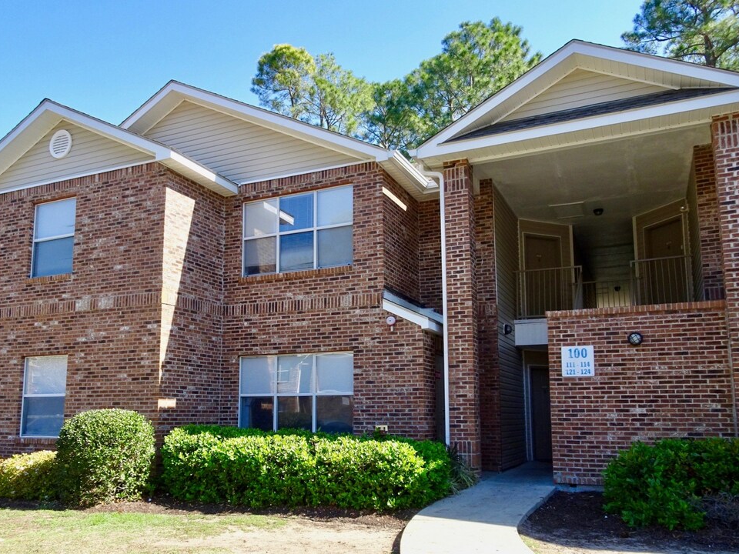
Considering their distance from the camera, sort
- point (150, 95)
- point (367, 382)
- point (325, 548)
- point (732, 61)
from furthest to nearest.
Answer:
point (732, 61), point (150, 95), point (367, 382), point (325, 548)

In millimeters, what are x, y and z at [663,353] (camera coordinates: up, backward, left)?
(-1138, -10567, -4371)

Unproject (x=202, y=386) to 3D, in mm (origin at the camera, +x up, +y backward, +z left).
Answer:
(-1978, -12591, 3020)

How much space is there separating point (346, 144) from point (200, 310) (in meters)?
4.04

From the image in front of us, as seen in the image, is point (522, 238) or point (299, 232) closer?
point (299, 232)

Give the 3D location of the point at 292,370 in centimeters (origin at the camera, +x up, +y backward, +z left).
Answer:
(-171, -1280, 141)

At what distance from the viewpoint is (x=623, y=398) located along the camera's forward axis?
10.6 meters

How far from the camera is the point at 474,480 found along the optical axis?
11.1 metres

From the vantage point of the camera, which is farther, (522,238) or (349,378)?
(522,238)

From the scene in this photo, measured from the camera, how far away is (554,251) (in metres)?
16.5

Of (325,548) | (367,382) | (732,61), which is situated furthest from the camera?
(732,61)

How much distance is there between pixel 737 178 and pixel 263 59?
2311 centimetres

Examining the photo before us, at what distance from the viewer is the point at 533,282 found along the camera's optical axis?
16239 mm

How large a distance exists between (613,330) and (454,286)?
258 cm

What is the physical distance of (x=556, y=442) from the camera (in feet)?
35.7

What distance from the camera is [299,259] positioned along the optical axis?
518 inches

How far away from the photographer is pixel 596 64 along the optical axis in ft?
37.1

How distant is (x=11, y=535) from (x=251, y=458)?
3.17 meters

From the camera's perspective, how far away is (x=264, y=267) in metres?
13.4

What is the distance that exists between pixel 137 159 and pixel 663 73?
8.91 meters

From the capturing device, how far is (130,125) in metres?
14.7

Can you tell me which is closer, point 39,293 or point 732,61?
point 39,293

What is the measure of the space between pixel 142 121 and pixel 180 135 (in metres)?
0.91
